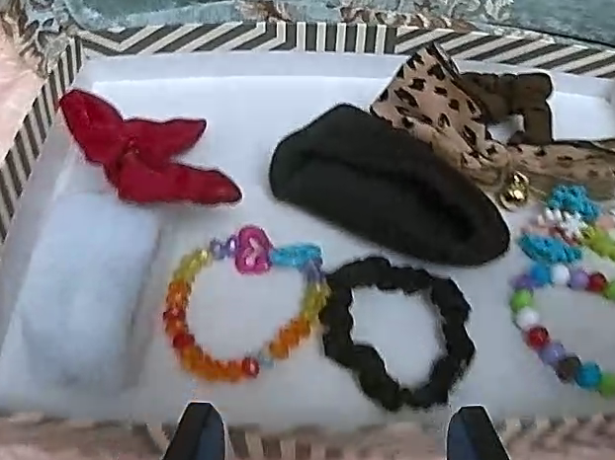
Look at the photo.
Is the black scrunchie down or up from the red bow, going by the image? down
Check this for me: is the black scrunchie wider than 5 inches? no
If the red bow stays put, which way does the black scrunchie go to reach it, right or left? left
